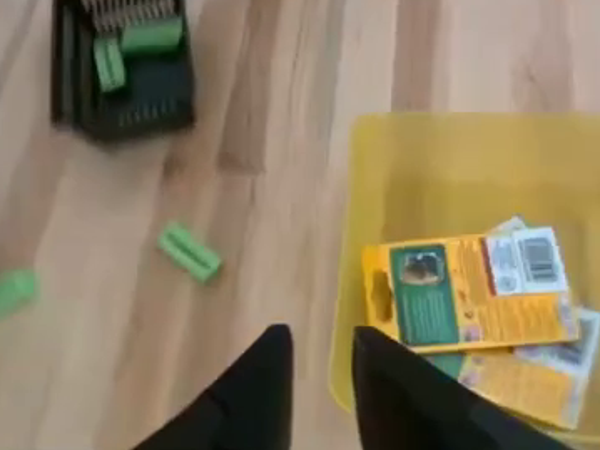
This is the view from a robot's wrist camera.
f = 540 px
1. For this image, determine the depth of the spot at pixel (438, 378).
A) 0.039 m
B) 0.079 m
B
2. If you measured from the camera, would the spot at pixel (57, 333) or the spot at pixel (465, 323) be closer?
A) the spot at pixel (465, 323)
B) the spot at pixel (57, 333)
A
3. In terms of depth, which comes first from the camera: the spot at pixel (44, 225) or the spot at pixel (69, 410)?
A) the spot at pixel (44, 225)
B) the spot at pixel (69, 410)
B
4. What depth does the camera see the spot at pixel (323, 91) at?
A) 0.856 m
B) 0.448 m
B
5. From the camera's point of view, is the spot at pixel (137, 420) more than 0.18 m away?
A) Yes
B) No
A
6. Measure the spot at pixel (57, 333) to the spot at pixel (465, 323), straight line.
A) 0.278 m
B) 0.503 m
A
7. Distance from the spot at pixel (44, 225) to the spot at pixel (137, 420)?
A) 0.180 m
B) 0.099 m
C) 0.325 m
A
